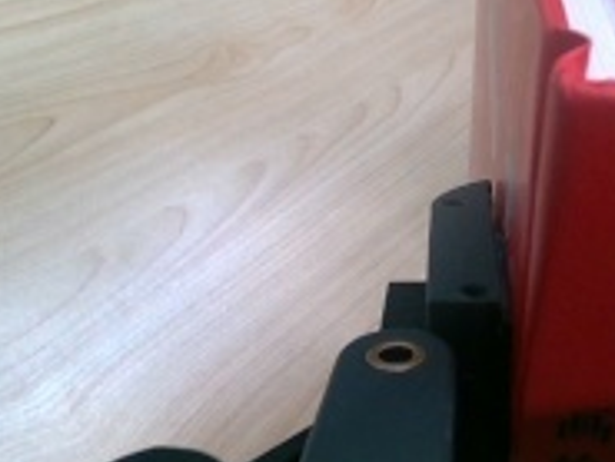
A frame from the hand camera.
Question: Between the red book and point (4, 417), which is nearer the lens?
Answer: The red book.

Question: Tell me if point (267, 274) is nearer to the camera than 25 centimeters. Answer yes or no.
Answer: No.

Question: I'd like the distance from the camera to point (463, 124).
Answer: 44.6 centimeters.

